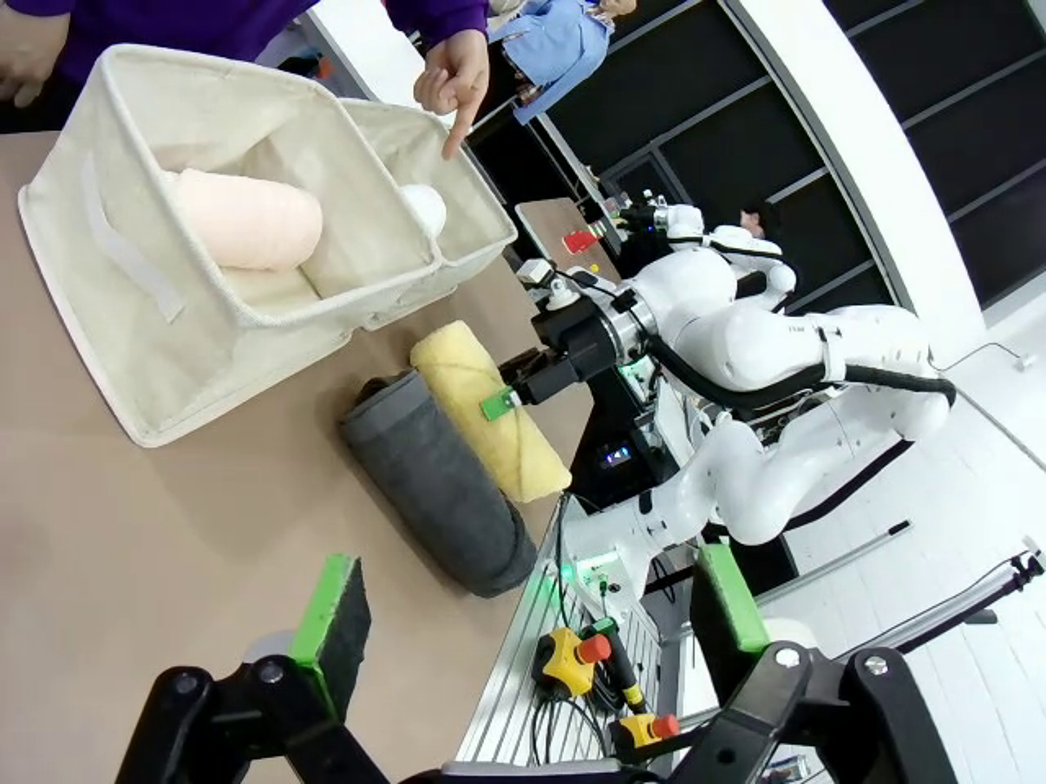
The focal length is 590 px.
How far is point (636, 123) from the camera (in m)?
4.236
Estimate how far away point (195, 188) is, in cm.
36.3
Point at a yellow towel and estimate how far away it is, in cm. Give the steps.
Pixel: (520, 461)
Edge pixels: (432, 333), (544, 494)
Apparent size = √((544 - 432)² + (494 - 333)²) = 196 px
Physical size ≈ 21.1 cm
Depth = focal length × physical size / apparent size = 590 × 21.1 / 196 = 63.5 cm
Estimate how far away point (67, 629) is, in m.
0.224
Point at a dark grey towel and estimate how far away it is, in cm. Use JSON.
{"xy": [401, 436], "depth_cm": 46.7}
